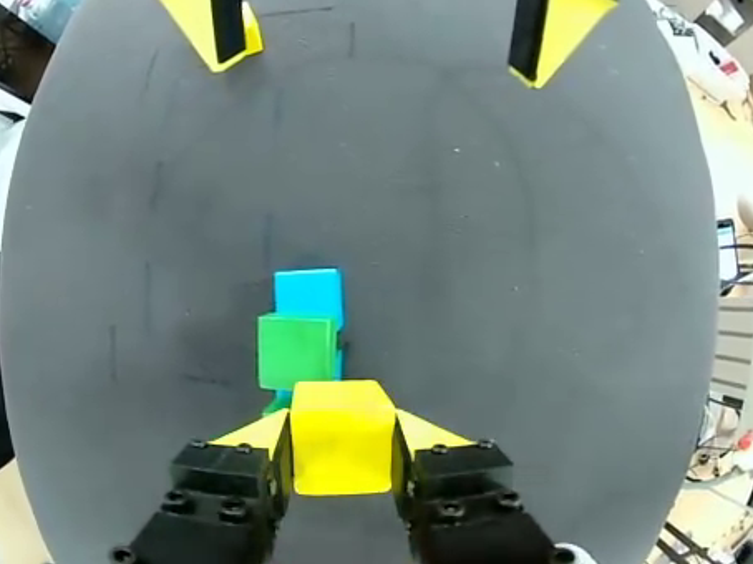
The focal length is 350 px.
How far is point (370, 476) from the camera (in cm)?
10.0
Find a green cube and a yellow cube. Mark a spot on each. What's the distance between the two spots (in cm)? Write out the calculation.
Green cube: at (297, 345), depth ≈ 13.8 cm
Yellow cube: at (342, 417), depth ≈ 10.1 cm
Difference across the image ≈ 2.4 cm
Depth difference = 13.8 − 10.1 = 3.7 cm
Straight-line distance = √(difference across the image² + depth difference²) = √(2.4² + 3.7²) = 4.4 cm
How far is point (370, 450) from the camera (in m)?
0.100
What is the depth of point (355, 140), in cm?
19.9
